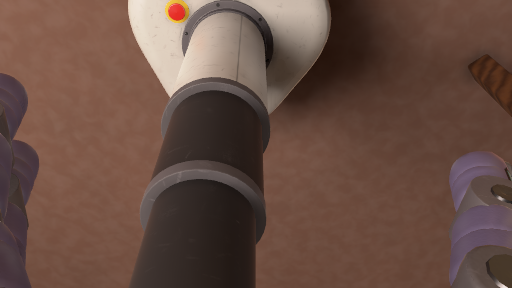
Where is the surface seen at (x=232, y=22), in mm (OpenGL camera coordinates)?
(-43, 221, -814)

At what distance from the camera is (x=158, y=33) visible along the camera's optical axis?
90.5cm

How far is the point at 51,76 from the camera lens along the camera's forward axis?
1235 millimetres

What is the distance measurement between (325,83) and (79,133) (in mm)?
738

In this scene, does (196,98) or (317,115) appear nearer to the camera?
(196,98)

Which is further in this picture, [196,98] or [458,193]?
[196,98]

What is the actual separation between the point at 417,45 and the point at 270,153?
0.517 meters

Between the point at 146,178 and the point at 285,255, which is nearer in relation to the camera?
the point at 146,178

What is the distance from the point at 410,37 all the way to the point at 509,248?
120.7 centimetres

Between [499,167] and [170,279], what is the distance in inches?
11.44

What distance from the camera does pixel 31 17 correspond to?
1.147 m

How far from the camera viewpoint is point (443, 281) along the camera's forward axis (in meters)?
1.687

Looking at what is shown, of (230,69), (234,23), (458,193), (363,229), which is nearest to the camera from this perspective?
(458,193)

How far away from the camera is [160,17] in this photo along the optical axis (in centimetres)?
88.7

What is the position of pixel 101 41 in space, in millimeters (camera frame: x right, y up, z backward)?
(-408, 271, -1182)

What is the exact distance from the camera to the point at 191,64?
0.673 m

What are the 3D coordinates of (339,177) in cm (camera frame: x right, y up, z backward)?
(26.6, -10.7, -142.4)

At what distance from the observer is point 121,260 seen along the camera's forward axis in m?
1.621

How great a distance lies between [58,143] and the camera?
1352 mm

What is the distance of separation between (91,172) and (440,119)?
107.6cm

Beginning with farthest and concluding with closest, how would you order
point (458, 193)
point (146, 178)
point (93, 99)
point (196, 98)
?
point (146, 178)
point (93, 99)
point (196, 98)
point (458, 193)

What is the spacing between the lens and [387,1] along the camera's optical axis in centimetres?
112.8

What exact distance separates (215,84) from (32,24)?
31.76 inches
